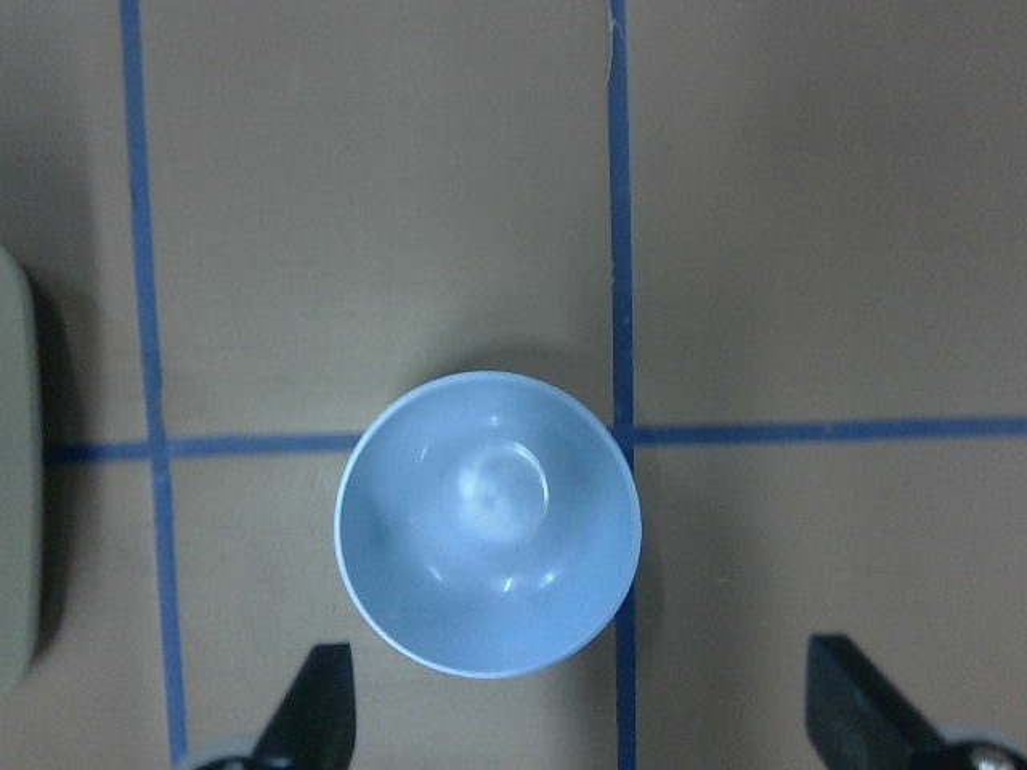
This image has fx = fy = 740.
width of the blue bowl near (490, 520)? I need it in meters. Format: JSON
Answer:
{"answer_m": 0.121}
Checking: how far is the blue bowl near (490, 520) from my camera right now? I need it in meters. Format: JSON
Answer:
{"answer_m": 0.334}
